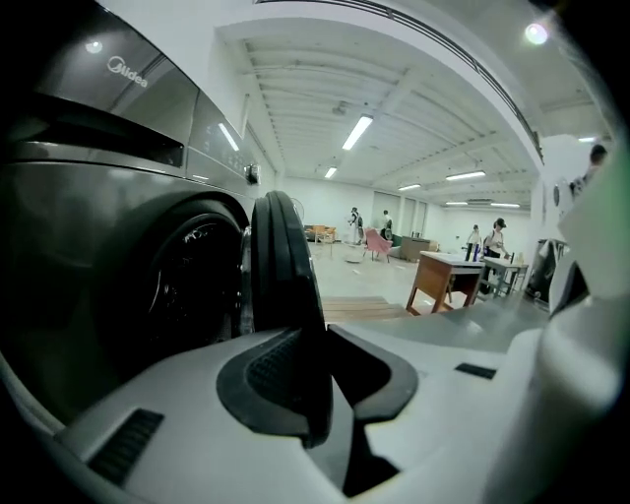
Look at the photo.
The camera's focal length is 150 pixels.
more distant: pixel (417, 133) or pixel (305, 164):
pixel (305, 164)
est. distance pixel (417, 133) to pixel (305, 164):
12.9 feet
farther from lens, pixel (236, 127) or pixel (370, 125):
pixel (370, 125)
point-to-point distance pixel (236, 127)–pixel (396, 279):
12.1 feet
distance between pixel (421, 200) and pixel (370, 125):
16.0 feet
